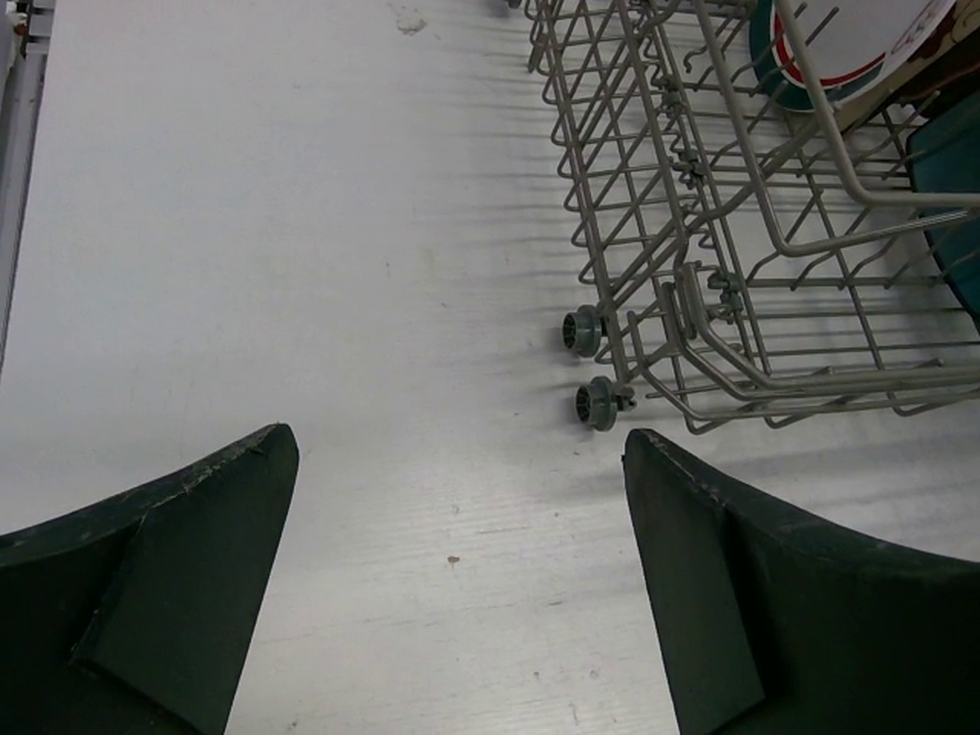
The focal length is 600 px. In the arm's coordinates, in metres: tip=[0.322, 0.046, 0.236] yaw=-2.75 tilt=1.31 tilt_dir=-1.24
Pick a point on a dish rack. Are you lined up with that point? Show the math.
Dish rack: at (770, 284)
Where the gripper would land if lowered straight down: (390, 554)
Gap right in the image: about 0.278 m
Gap up in the image: about 0.208 m
Image right, in the arm's axes = (cos(yaw), sin(yaw)) = (cos(-2.75), sin(-2.75)) = (-0.924, -0.382)
Image up, in the arm's axes = (-sin(yaw), cos(yaw)) = (0.382, -0.924)
Move = gap right * image right + gap up * image up = 0.278 * (-0.924, -0.382) + 0.208 * (0.382, -0.924) = (-0.177, -0.298) m
New position = tip + move = (0.322, 0.046) + (-0.177, -0.298) = (0.145, -0.252) m
Distance to move = sqrt((-0.177)^2 + (-0.298)^2) = 0.347 m
Lined up (within 0.02 m)? 0.347 >= 0.02, so no
